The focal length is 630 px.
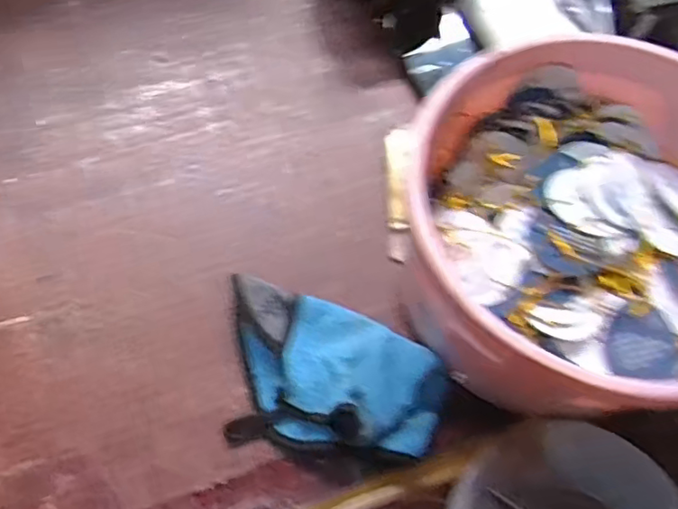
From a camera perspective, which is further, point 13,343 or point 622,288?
point 13,343

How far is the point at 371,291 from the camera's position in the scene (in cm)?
46.0

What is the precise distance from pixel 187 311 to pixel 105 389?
0.242 ft

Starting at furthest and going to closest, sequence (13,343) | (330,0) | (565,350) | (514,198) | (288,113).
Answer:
(330,0) → (288,113) → (13,343) → (514,198) → (565,350)

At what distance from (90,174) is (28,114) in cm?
8.5

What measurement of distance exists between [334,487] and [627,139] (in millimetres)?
292

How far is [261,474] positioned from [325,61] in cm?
35.7

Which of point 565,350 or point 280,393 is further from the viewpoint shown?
point 280,393

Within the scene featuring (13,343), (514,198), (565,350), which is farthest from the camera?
(13,343)

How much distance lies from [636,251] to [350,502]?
0.229 m

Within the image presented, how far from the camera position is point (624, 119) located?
1.344 feet

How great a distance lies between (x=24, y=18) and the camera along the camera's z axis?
1.844 ft

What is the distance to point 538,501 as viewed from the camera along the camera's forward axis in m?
0.369

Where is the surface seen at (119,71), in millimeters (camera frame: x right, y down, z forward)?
(-188, -156, 535)

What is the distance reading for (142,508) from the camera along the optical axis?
38.5 centimetres

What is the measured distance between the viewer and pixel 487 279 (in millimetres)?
348

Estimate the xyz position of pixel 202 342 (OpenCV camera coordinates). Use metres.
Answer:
(-0.094, 0.061, 0.432)

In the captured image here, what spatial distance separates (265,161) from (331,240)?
8.7 cm

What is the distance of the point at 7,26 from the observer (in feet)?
1.836

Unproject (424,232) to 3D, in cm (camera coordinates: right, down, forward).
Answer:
(4.3, -1.1, 31.6)

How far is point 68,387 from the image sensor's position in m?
0.417

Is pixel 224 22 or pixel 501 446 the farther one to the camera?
pixel 224 22

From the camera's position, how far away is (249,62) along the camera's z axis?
0.551 m
